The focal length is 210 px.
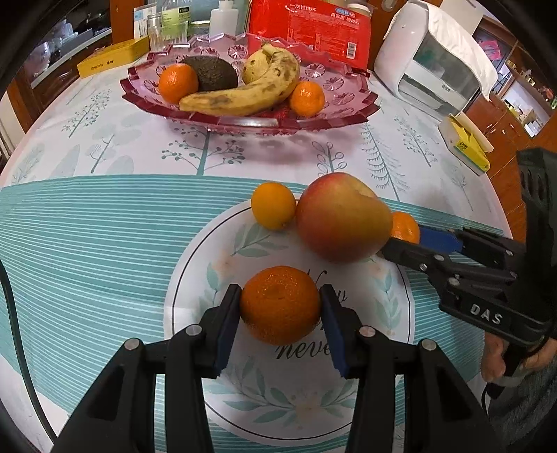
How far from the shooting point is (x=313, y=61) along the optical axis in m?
0.23

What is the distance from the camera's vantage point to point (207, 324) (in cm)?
8.2

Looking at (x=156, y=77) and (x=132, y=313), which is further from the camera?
(x=156, y=77)

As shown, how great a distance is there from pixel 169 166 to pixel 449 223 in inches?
13.43

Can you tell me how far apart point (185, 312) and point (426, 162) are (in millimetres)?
371

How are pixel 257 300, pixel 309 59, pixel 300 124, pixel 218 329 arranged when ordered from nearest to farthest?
pixel 218 329 → pixel 257 300 → pixel 300 124 → pixel 309 59

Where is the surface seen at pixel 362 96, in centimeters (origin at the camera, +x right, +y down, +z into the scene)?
(9.3, -15.2, 18.4)

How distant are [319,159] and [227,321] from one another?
18.3 cm

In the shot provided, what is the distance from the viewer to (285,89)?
6.59 inches

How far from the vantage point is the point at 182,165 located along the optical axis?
0.17 m

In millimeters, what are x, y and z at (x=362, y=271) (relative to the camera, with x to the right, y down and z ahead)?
(70, 29, 165)

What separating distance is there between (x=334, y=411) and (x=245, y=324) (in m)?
0.10

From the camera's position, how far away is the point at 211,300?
135 millimetres

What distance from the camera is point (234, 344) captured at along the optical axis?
0.411 ft

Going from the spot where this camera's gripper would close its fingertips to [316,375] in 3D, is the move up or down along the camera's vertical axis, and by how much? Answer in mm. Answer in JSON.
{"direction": "down", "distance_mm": 62}

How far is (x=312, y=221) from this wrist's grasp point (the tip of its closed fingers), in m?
0.05

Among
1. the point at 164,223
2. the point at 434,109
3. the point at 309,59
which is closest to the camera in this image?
the point at 164,223

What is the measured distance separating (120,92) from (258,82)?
259mm

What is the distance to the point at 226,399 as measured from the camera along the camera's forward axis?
10.8 centimetres

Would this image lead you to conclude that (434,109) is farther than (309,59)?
Yes

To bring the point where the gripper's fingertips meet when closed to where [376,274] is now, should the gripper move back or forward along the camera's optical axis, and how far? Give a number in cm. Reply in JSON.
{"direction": "forward", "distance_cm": 3.6}

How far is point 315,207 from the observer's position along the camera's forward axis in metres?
0.13

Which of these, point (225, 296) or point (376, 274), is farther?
point (376, 274)

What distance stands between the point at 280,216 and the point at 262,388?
11.9 cm

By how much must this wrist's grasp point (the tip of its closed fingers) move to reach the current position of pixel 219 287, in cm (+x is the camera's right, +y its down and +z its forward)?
(-3.9, 0.0, 0.9)

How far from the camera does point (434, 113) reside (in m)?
0.39

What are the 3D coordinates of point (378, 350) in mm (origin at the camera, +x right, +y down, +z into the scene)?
(37, 41, 64)
